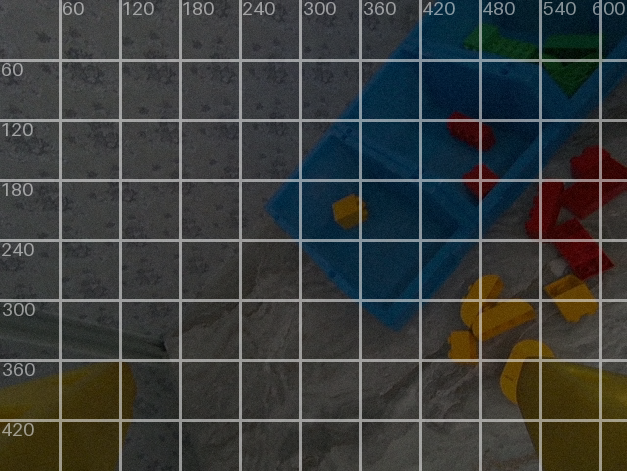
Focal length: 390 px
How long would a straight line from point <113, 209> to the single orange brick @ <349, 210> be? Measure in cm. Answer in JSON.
{"answer_cm": 35.7}
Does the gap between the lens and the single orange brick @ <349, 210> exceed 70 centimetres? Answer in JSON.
{"answer": false}
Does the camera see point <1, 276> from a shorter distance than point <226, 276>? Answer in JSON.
{"answer": true}
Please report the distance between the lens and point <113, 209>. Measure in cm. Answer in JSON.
{"answer_cm": 58.2}
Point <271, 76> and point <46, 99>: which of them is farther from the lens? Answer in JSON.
{"answer": "point <271, 76>"}
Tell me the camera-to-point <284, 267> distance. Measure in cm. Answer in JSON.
{"answer_cm": 64.0}
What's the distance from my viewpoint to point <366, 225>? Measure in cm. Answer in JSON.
{"answer_cm": 57.8}
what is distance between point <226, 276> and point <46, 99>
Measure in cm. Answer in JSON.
{"answer_cm": 38.3}
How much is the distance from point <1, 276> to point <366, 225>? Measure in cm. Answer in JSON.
{"answer_cm": 53.6}
